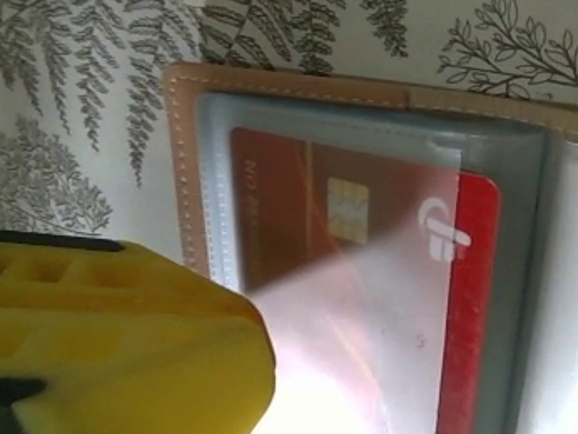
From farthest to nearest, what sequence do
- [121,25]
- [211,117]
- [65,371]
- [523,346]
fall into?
[121,25] > [211,117] > [523,346] > [65,371]

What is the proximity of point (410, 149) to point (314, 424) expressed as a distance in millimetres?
78

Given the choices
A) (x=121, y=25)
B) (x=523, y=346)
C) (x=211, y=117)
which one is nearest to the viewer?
(x=523, y=346)

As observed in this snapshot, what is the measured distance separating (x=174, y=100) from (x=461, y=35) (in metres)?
0.073

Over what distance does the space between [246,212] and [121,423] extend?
0.187 ft

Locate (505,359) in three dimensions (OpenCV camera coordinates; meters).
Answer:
(0.038, 0.025, 0.111)

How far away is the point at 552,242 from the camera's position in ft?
0.340

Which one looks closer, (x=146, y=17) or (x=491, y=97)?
(x=491, y=97)

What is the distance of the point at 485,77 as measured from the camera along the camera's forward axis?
0.345ft

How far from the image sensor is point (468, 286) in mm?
104

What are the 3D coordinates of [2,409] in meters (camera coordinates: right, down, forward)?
(-0.036, 0.025, 0.082)

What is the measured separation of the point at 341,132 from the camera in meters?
0.111

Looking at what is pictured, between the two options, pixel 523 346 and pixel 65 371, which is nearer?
pixel 65 371

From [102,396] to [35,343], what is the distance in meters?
0.015

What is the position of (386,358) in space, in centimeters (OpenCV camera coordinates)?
(1.9, 2.7, 12.4)

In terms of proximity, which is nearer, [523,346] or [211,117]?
[523,346]

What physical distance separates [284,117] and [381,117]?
21mm

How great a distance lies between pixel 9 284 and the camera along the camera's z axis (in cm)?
11.2

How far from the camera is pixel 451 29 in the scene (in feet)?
0.348

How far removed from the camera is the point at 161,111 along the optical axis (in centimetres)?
15.8

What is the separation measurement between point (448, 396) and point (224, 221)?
0.195 ft

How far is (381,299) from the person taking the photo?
4.66 inches

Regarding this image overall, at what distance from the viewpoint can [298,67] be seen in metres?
0.128
